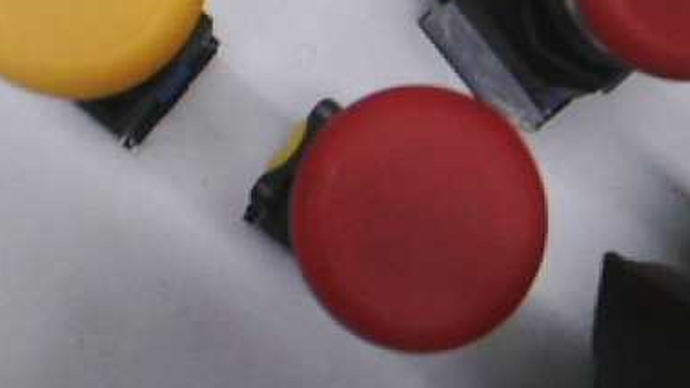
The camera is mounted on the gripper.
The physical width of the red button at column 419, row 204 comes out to thirty-eight millimetres.
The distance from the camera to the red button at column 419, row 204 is one hundred thirty millimetres.
